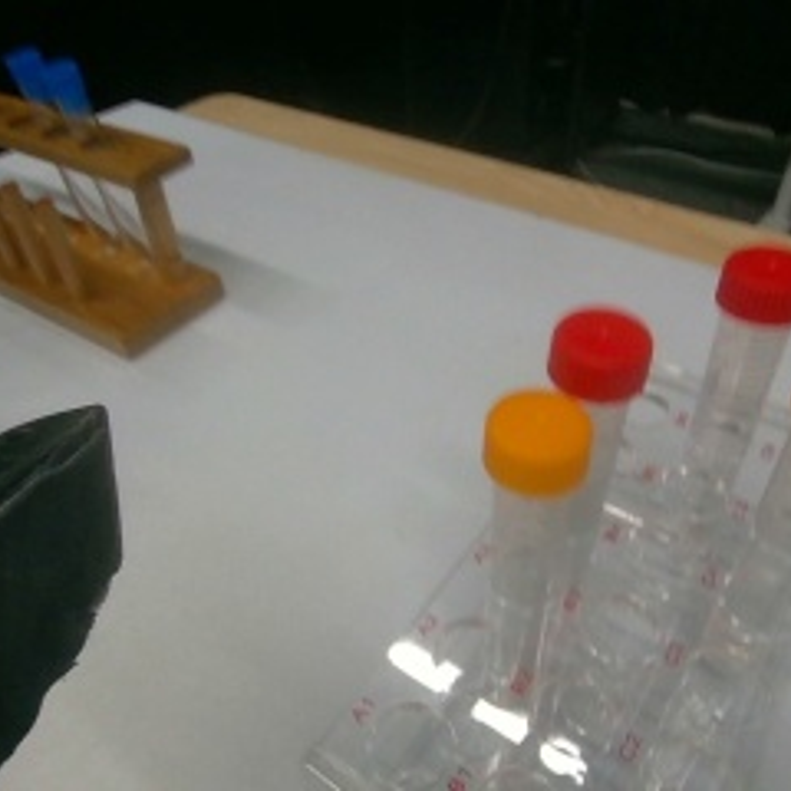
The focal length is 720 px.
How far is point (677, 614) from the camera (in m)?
0.163
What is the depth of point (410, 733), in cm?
14.7
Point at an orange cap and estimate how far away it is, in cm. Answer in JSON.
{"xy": [538, 420], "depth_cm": 13.8}
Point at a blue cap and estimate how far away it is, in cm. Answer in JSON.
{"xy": [24, 57], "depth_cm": 33.9}
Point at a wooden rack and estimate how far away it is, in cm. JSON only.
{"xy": [113, 304], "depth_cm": 36.6}
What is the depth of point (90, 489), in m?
0.079
